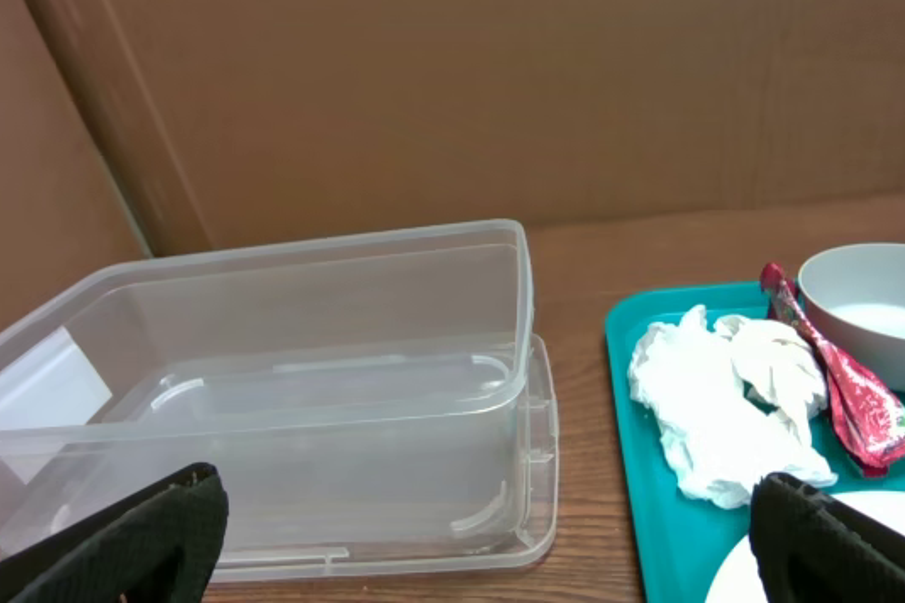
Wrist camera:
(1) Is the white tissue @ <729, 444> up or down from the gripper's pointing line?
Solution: Go down.
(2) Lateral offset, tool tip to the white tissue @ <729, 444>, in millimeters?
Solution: It's 122 millimeters right.
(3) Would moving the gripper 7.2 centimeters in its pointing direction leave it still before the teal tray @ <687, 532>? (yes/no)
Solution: yes
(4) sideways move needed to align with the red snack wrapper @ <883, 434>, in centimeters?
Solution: Just about 19.6 centimeters right.
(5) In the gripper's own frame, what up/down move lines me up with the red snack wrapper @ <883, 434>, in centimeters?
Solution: Go 10.8 centimeters down.
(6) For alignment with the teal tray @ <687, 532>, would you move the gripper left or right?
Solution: Easy: right.
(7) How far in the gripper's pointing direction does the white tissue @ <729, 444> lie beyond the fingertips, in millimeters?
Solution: About 149 millimeters along the axis.
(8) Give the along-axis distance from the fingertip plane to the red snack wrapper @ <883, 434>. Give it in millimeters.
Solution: I'd say 144 millimeters.
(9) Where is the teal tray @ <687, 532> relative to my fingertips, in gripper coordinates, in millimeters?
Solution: It's 94 millimeters right, 144 millimeters down and 116 millimeters forward in the gripper's frame.
